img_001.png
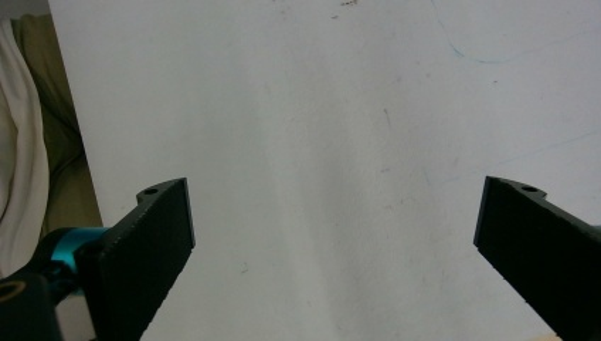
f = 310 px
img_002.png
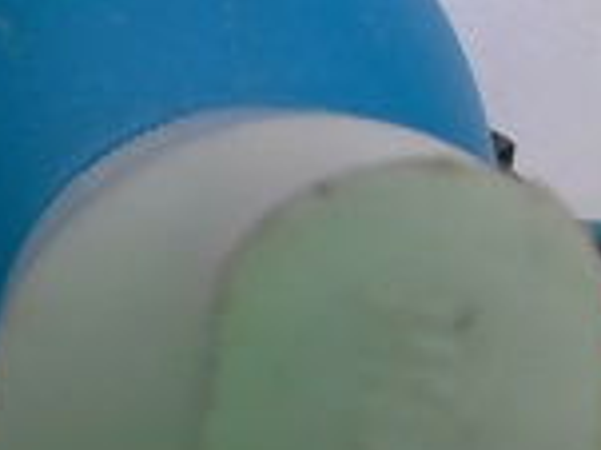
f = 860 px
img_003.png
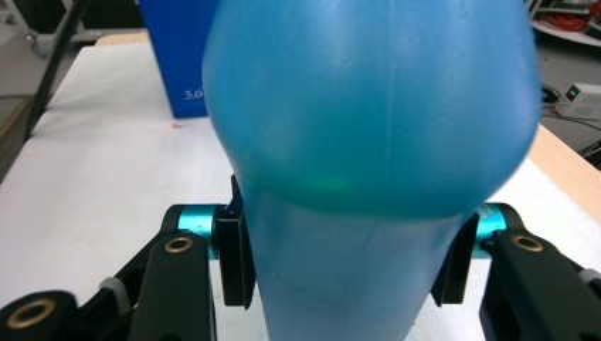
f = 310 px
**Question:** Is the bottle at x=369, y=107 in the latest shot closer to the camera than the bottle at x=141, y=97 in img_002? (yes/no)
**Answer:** yes

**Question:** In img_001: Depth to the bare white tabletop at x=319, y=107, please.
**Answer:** 9.3 inches

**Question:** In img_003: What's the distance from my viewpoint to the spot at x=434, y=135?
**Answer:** 1.9 inches

